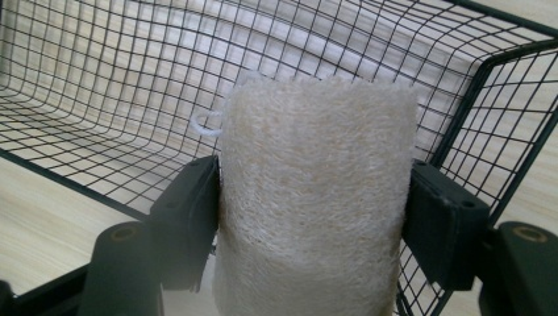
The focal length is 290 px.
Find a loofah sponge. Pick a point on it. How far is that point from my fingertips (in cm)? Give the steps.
Where the fingertips would meet: pixel (300, 179), depth ≈ 11.2 cm
Loofah sponge: pixel (319, 134), depth ≈ 7.1 cm
Forward = object depth - fingertip depth = 7.1 - 11.2 = -4.1 cm
Right of the fingertips ≈ 0.1 cm
Down from the fingertips ≈ -1.4 cm
Total distance = sqrt(forward^2 + right^2 + down^2) = sqrt((-4.1)^2 + 0.1^2 + (-1.4)^2) = 4.3 cm
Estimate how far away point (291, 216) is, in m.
0.076
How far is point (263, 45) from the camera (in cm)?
19.8
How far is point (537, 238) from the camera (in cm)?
6.3
